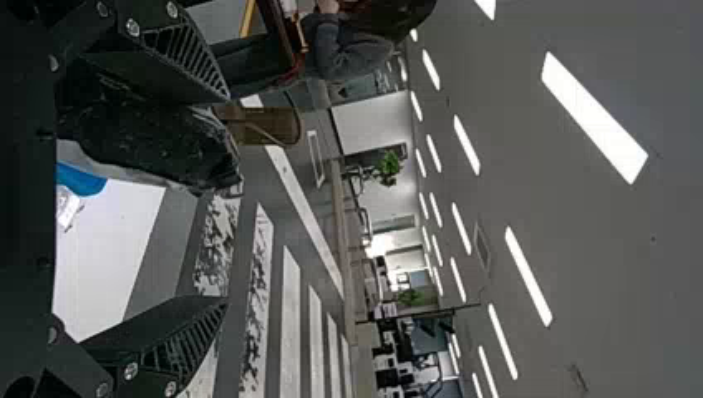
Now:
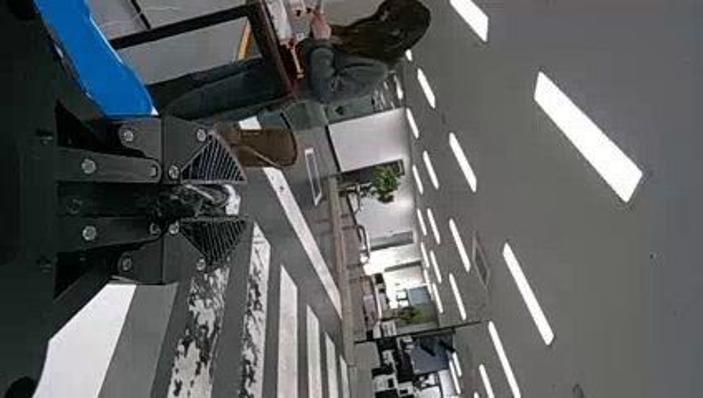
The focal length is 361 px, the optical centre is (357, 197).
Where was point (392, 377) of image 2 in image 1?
[392, 357]
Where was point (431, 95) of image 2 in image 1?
[436, 76]
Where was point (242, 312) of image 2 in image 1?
[246, 290]
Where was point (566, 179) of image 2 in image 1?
[570, 162]
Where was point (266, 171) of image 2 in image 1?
[268, 150]
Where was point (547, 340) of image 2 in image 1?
[546, 322]
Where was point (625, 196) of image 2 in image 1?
[630, 178]
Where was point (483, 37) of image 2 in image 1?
[490, 16]
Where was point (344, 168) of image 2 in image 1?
[346, 151]
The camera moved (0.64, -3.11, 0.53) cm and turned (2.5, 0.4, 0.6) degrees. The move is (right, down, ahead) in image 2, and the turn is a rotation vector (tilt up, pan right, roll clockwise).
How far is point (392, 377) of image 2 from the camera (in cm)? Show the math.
Match in image 1: (392, 357)
Lens distortion: small
With the camera's turn undone = (392, 357) rotated by (-2.5, -0.4, -0.6) degrees = (392, 376)
Disparity in y = 376 − 377 = -1 px, too small to triangulate
Estimated depth ≈ 873.3 cm
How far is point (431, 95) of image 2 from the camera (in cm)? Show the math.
Match in image 1: (436, 76)
Lens distortion: small
With the camera's turn undone = (436, 76) rotated by (-2.5, -0.4, -0.6) degrees = (431, 93)
Disparity in y = 93 − 95 = -2 px, too small to triangulate
Estimated depth ≈ 725.3 cm
